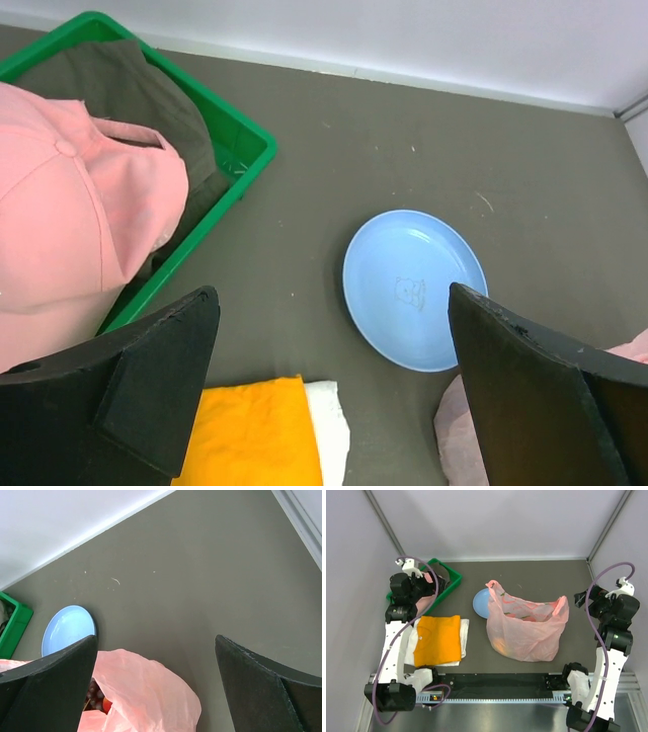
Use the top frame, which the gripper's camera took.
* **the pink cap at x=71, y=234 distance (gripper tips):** 22.7 cm
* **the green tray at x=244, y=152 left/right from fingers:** 10.3 cm to the left
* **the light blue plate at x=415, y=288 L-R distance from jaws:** 10.6 cm to the right
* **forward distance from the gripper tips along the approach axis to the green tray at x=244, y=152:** 29.7 cm
